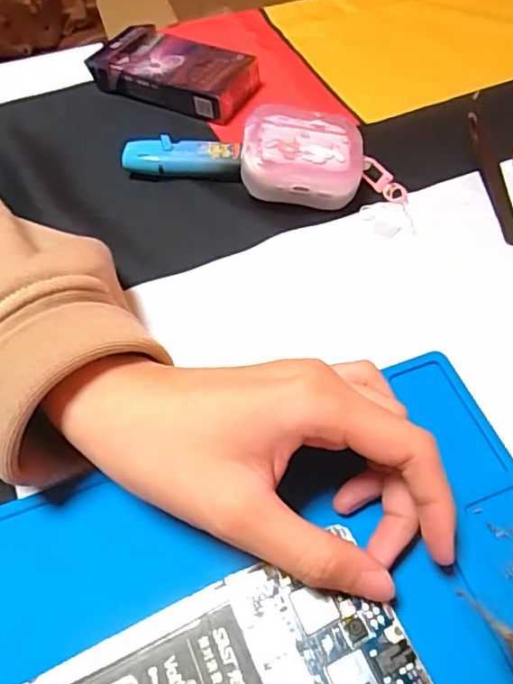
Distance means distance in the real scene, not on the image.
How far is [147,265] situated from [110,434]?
12.4 centimetres

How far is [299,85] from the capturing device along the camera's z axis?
0.390 metres

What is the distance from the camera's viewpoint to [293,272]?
309 mm

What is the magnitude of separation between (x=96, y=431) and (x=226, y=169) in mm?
189

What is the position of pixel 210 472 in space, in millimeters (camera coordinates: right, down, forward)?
(-14, 42, 185)

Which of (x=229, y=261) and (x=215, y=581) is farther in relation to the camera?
(x=229, y=261)

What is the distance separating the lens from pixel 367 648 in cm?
18.3

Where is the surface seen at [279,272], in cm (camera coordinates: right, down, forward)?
(1.3, -3.7, 30.8)

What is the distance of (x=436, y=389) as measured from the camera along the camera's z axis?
9.59 inches

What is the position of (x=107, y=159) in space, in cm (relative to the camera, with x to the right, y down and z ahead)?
(-8.9, -11.0, 35.9)

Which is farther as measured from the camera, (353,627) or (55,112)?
(55,112)

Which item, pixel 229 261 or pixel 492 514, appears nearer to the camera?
pixel 492 514

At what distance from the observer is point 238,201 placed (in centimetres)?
32.6

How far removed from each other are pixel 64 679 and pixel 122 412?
0.088 meters

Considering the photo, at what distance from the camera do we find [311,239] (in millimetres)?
310

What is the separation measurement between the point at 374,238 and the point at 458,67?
0.575 ft

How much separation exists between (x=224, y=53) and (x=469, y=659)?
1.205 ft

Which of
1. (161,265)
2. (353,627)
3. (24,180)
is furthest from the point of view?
(24,180)

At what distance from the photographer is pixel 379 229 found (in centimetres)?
30.5

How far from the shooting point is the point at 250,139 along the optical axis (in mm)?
305

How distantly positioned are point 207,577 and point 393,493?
7.4 centimetres

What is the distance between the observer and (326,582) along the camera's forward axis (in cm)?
17.9

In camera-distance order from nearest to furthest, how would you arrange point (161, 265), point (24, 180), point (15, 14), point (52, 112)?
point (161, 265) < point (24, 180) < point (52, 112) < point (15, 14)
